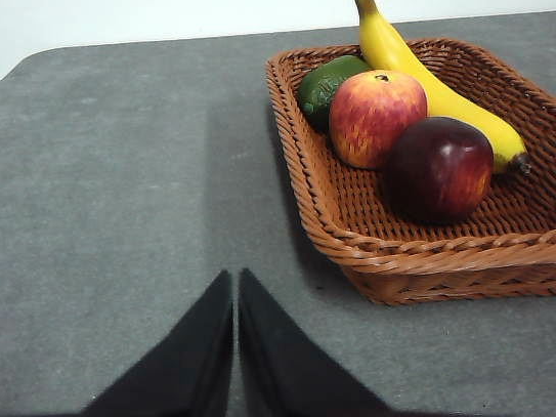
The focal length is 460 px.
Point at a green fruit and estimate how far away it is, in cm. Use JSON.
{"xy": [329, 85], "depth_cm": 38.3}
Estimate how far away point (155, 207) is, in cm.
34.8
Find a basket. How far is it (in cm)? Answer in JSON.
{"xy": [331, 217], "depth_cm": 23.2}
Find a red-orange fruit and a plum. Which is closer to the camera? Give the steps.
Red-orange fruit: pixel (376, 117), depth ≈ 31.9 cm
Plum: pixel (438, 169), depth ≈ 26.7 cm
Comparison: 26.7 < 31.9
Closer: plum
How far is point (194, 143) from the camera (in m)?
0.429
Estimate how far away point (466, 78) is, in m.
0.414
